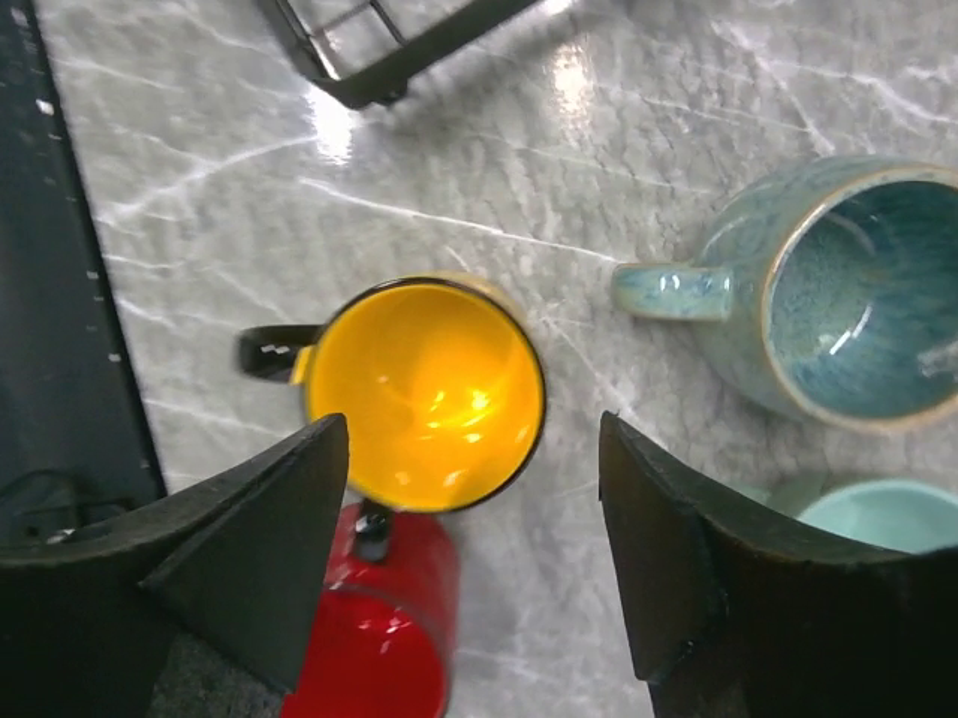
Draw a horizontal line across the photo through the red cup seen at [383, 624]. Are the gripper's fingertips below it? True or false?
false
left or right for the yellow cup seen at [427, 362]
left
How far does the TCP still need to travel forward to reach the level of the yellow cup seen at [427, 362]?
10.2 cm
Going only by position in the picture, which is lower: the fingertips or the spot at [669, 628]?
the spot at [669, 628]
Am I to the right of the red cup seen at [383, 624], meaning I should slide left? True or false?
true
